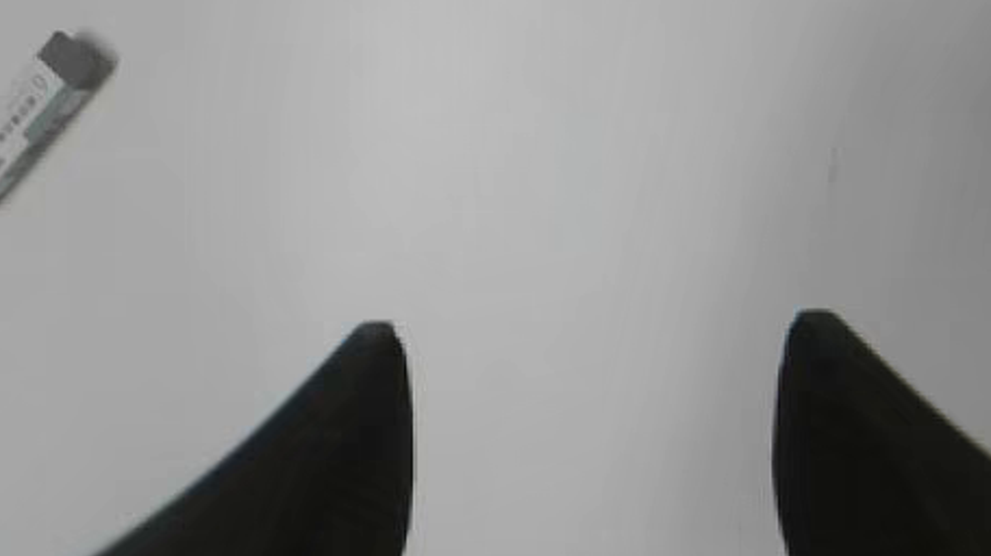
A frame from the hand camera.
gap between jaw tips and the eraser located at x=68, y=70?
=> about 24.3cm
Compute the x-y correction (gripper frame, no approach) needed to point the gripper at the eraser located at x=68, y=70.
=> 14.5cm left / 2.5cm down
